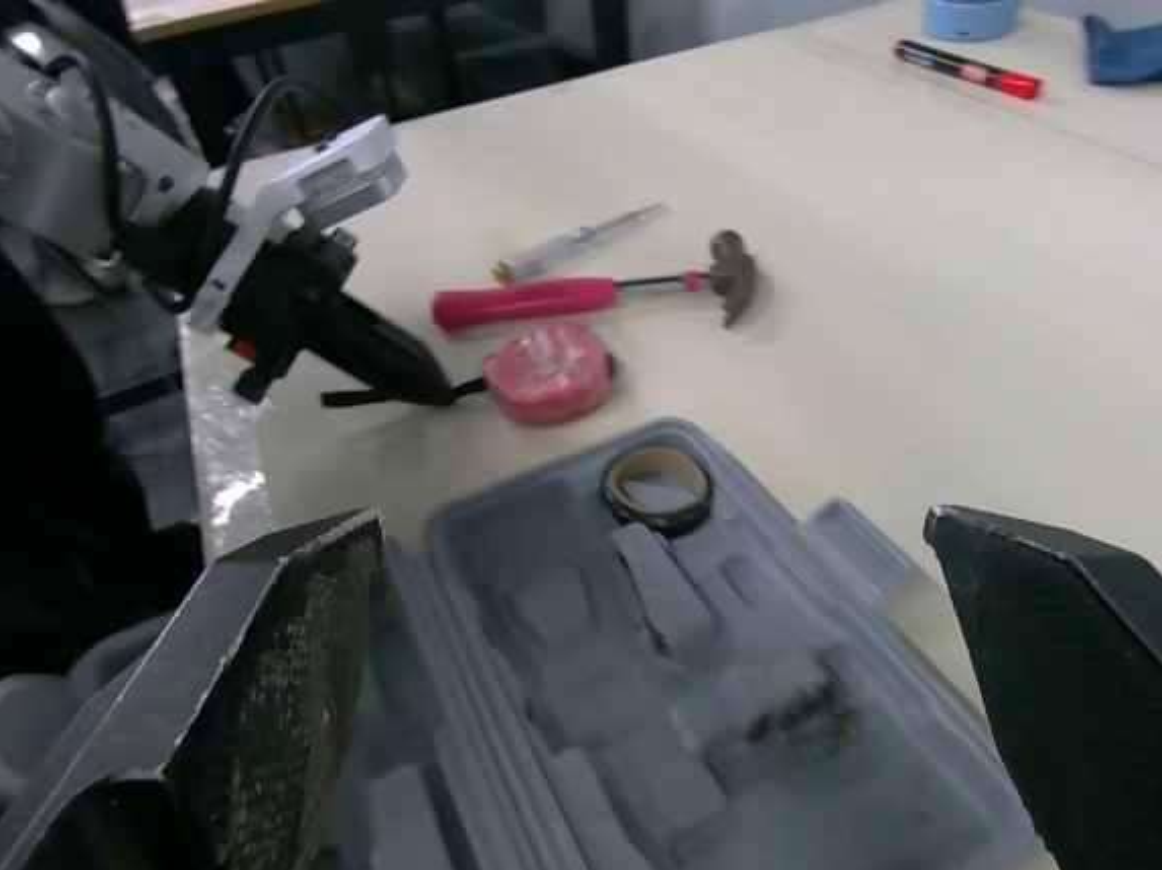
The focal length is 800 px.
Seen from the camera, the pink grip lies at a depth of 43.4 cm.
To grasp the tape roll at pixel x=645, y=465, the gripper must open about 4.5 cm.
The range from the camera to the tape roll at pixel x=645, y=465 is 32.4 cm.
